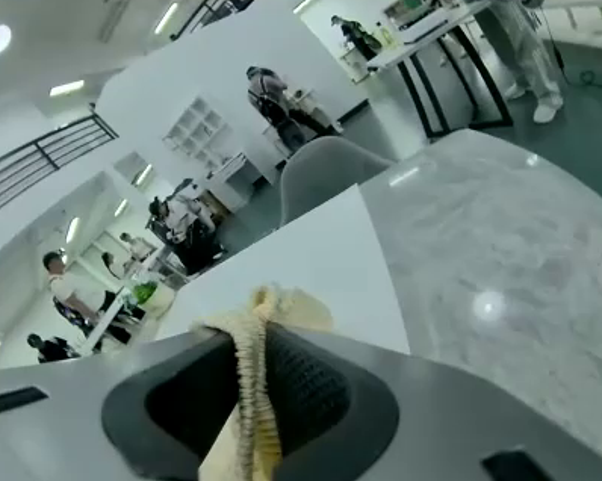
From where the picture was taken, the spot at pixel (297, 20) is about 2.41 meters away.
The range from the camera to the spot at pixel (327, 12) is 3.80 meters.
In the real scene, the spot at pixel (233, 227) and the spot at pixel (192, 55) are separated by 2.89 meters, point to point.
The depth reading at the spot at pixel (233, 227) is 3.43 meters.
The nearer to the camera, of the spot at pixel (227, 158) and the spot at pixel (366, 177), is the spot at pixel (366, 177).
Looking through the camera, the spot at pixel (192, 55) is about 2.61 meters away.
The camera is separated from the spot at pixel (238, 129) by 3.41 meters.
